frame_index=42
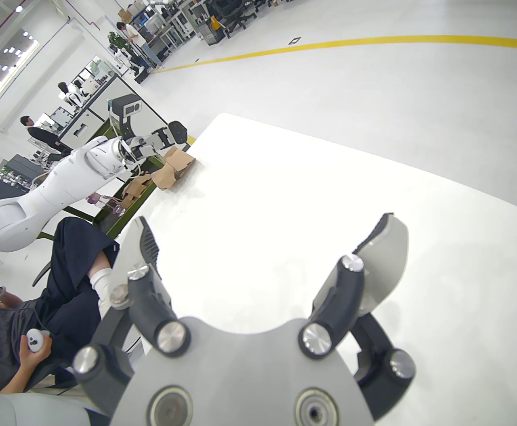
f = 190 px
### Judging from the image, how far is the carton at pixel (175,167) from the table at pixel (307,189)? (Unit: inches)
16.9

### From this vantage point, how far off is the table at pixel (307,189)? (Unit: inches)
14.9

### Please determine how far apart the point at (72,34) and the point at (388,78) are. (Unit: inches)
289.2

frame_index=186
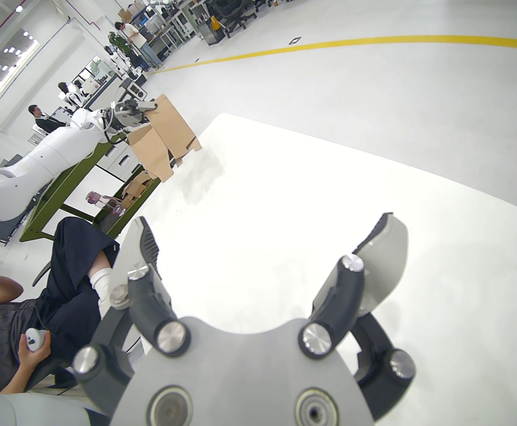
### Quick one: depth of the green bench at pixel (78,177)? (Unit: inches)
32.1

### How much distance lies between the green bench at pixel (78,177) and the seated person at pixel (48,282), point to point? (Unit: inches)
17.7

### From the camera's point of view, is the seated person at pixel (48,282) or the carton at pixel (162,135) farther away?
seated person

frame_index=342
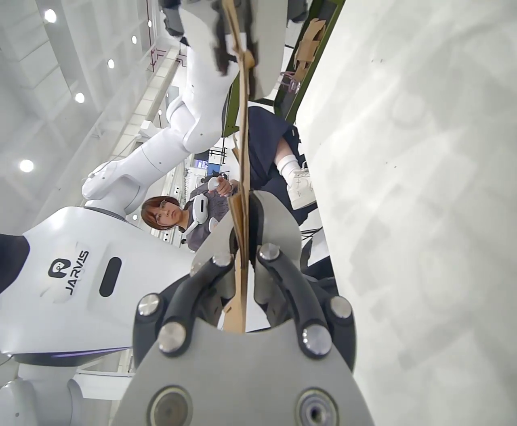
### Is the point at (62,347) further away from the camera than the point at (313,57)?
no

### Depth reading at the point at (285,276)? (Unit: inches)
2.9

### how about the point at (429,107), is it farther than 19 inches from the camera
no

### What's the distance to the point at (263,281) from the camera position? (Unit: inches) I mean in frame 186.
13.3

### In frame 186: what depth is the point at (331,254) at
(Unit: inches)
11.7

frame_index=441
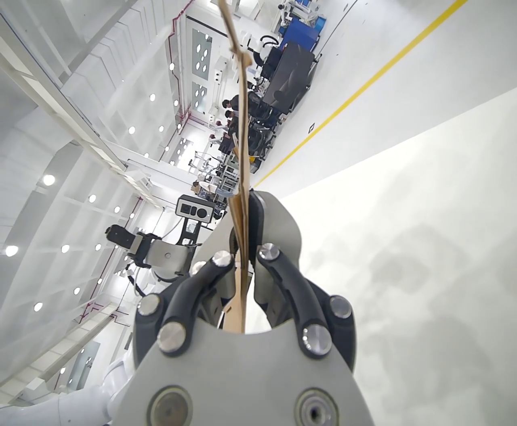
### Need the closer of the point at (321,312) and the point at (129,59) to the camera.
point at (321,312)

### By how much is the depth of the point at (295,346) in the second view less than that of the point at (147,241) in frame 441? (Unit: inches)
7.9

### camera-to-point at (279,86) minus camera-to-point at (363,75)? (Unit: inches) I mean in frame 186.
17.5

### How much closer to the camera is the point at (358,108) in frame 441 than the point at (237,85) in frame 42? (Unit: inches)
21.0

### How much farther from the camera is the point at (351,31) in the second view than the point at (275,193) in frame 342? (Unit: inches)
35.1

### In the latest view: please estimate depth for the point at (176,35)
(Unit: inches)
217.5

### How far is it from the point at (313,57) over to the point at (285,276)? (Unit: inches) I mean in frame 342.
37.5

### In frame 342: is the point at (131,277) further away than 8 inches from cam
yes

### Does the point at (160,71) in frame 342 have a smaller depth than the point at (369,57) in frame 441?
no

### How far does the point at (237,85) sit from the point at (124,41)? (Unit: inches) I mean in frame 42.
154.4

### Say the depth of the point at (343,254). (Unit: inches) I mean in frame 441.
13.1

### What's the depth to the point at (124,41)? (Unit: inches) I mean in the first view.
156.5

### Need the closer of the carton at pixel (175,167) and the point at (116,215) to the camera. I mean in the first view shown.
carton at pixel (175,167)

